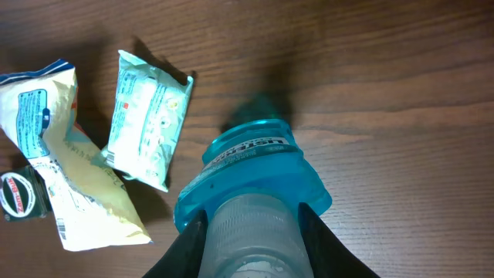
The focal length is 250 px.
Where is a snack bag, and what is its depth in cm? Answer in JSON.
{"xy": [98, 221], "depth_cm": 23.4}
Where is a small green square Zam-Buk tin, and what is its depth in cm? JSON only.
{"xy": [25, 201], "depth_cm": 29.4}
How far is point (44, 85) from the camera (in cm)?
21.3
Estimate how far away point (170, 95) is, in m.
0.228
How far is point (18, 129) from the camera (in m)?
0.216
